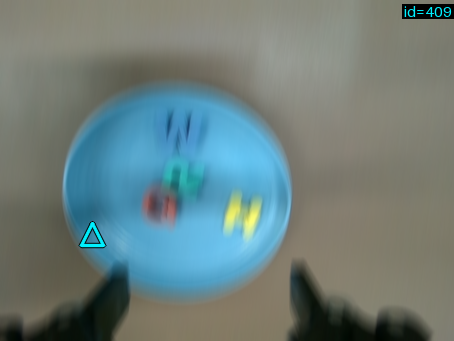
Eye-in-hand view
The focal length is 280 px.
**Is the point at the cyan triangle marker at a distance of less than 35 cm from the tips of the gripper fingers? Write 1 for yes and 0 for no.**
1

